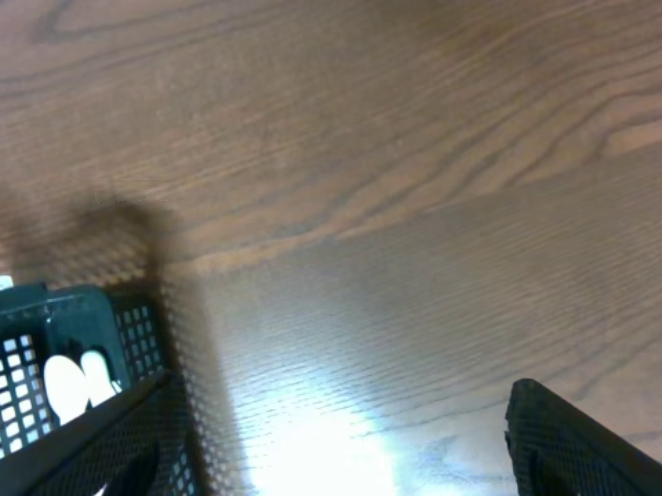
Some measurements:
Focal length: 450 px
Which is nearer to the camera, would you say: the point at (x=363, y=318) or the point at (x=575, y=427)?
the point at (x=575, y=427)
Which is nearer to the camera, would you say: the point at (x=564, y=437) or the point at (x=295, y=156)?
the point at (x=564, y=437)
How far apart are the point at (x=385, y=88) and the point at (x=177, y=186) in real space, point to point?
roughly 19.2cm
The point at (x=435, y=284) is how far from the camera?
roughly 36.1cm
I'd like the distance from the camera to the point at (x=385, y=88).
roughly 36.1cm
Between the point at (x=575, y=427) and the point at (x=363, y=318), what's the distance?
roughly 30.0cm
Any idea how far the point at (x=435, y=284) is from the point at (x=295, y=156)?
roughly 15.5cm
